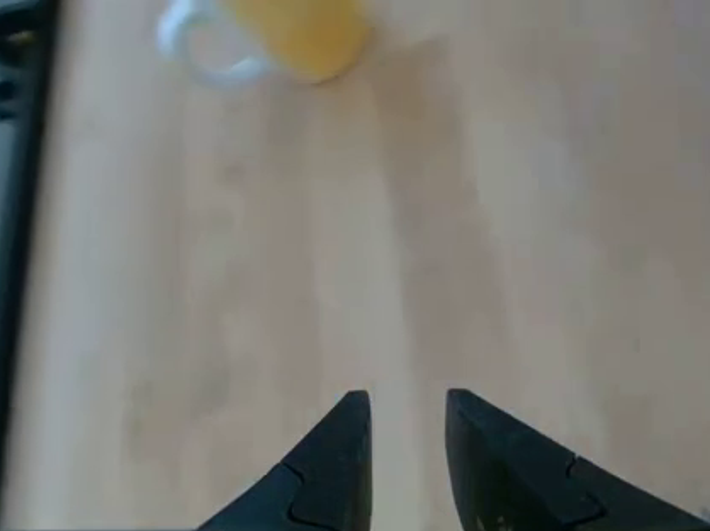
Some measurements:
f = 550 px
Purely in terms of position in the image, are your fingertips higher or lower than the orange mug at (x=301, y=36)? The fingertips are lower in the image.
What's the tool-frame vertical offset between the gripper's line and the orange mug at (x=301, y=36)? In the eye-in-hand camera, the up/down gap between the gripper's aim and the orange mug at (x=301, y=36) is 9.4 cm up.
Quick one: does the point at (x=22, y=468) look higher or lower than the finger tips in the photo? The point at (x=22, y=468) is lower in the photo.
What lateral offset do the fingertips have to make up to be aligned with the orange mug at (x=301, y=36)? I need to move sideways to line up with the orange mug at (x=301, y=36), and the move is 3.9 cm to the left.
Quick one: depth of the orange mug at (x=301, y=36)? In this image, the depth of the orange mug at (x=301, y=36) is roughly 29.3 cm.
